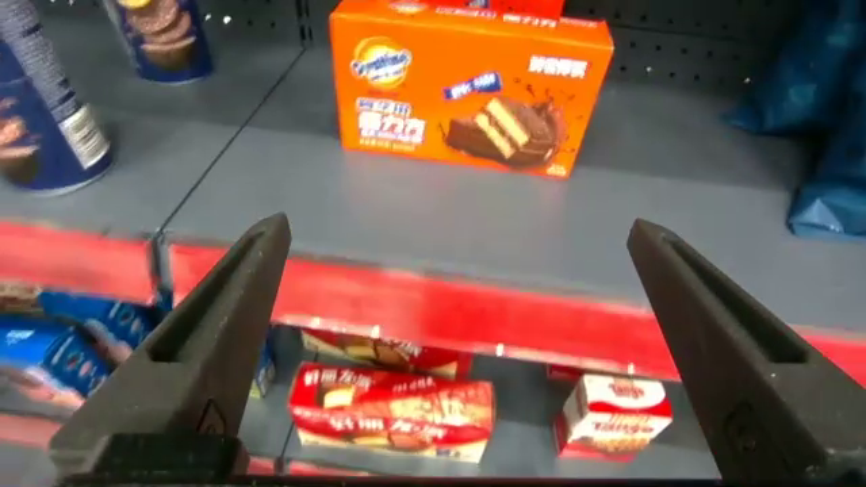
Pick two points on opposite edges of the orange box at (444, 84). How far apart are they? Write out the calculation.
Real span: about 17.1 cm
Edges: (334, 73), (595, 101)
Apparent span = sqrt((595 - 334)^2 + (101 - 73)^2) = 262 px
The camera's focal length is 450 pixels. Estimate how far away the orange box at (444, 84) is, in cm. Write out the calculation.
Distance = focal length * real span / apparent span = 450 * 17.1 / 262 = 29.4 cm
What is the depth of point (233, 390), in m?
0.087
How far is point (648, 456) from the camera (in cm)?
59.7
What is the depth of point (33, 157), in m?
0.270
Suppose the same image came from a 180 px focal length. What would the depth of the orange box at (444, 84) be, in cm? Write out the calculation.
Distance = focal length * real span / apparent span = 180 * 17.1 / 262 = 11.7 cm
